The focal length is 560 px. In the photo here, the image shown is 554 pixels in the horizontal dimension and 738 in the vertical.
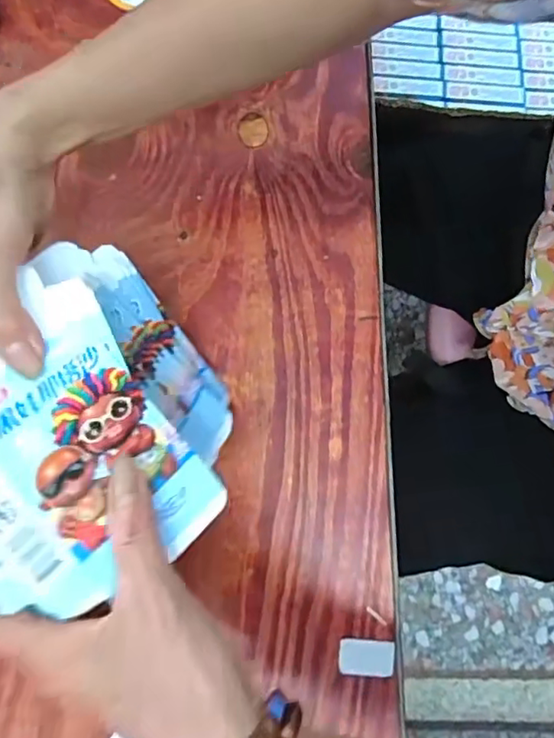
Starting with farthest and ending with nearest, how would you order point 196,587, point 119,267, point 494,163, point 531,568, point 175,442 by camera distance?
point 494,163, point 531,568, point 196,587, point 119,267, point 175,442

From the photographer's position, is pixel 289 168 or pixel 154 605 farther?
pixel 289 168

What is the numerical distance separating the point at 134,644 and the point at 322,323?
0.682 ft

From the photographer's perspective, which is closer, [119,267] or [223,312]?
[119,267]

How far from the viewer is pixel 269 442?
401 mm

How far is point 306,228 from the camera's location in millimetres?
403

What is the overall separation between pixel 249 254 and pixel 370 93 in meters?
0.16

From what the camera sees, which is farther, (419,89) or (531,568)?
(419,89)

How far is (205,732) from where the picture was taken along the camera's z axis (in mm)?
268

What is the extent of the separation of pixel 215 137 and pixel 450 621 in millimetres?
879

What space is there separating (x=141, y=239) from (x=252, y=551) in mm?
223

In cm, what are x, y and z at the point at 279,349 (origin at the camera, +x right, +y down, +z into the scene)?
(0.3, -1.9, 39.9)

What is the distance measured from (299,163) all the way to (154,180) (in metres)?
0.11

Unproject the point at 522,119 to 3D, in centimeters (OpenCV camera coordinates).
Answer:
(25.1, -25.4, 50.7)

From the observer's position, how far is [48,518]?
285 millimetres

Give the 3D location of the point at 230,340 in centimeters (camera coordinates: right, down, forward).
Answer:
(-3.1, -2.6, 40.5)

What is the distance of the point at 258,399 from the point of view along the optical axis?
15.75 inches

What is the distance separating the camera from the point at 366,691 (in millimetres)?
388

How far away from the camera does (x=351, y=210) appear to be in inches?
15.89

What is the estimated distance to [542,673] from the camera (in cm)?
98.6

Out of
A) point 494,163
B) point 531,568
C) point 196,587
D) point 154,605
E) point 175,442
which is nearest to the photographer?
point 154,605

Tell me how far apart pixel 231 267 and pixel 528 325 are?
21.9cm

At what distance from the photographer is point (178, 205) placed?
412 mm
